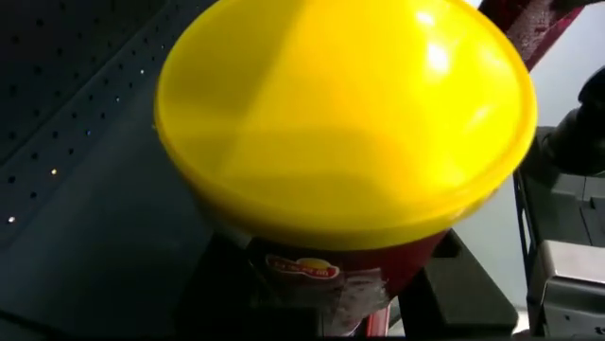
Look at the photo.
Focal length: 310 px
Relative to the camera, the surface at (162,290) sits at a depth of 9.8 in.
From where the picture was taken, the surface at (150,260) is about 10.2 in away.
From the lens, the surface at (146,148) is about 12.7 in away.
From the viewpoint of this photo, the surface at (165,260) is 10.3 in away.
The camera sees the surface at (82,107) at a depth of 12.1 in.
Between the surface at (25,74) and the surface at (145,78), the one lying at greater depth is the surface at (145,78).
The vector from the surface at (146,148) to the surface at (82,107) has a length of 2.8 in.
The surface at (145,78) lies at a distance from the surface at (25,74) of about 5.3 in.
